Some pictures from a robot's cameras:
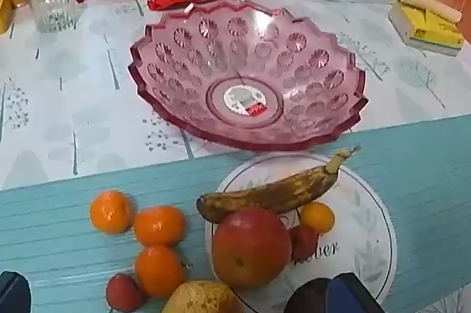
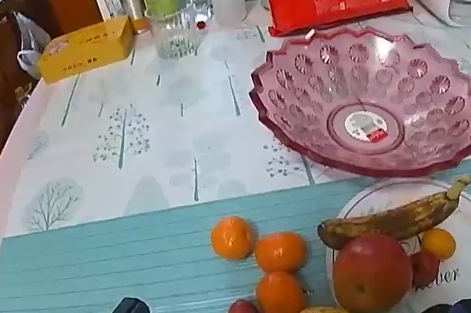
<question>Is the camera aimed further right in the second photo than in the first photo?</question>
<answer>No.</answer>
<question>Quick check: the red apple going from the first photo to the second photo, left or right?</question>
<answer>Right.</answer>
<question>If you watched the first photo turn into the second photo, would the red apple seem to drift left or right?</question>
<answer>Right.</answer>
